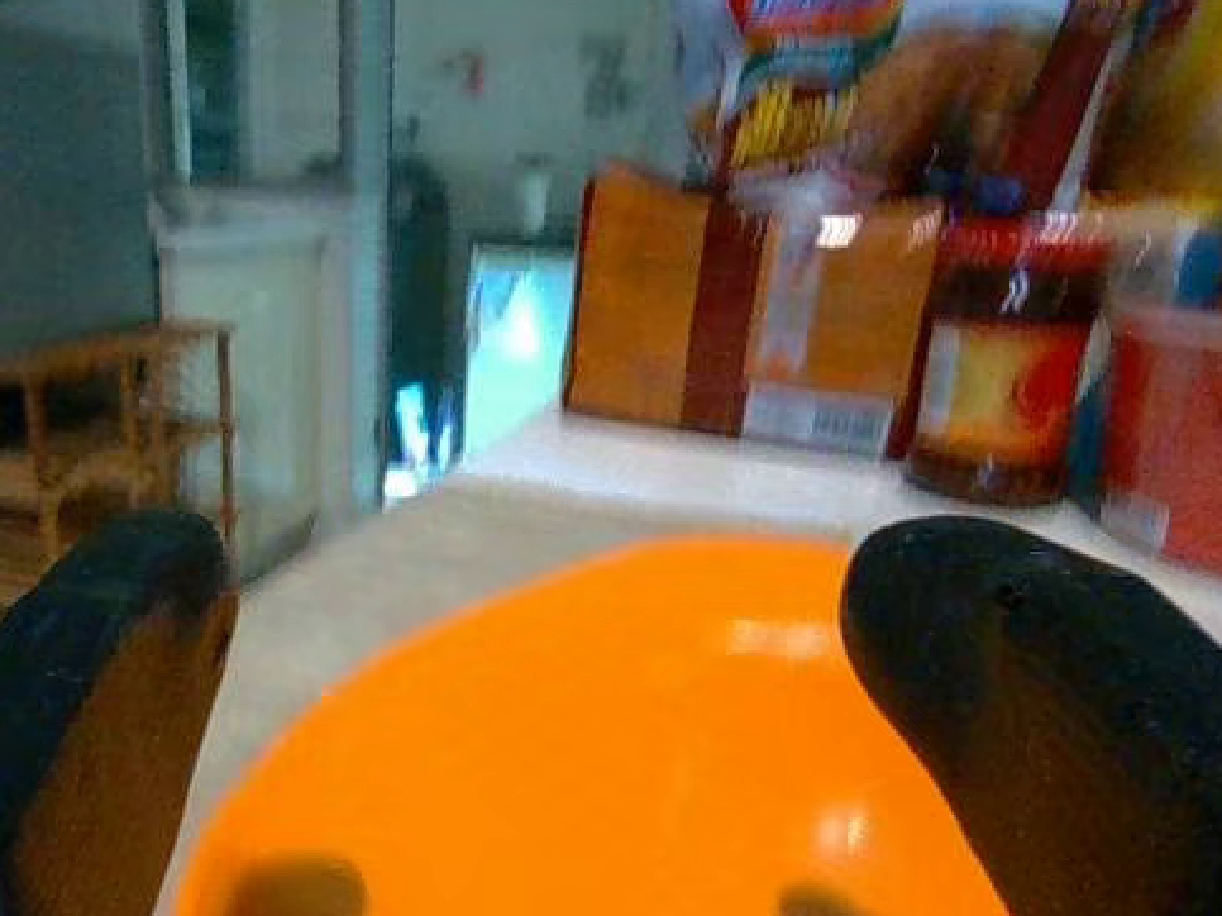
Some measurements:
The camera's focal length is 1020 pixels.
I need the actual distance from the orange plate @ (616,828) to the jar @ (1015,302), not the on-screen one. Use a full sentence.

The real-world distance between the orange plate @ (616,828) and the jar @ (1015,302) is approximately 11.7 inches.

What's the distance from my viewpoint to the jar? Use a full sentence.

Relative to the camera, the jar sits at a depth of 15.2 inches.

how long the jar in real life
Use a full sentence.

The longest side of the jar is approximately 4.4 inches.

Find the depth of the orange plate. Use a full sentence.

In camera coordinates, the orange plate has a depth of 7.6 inches.

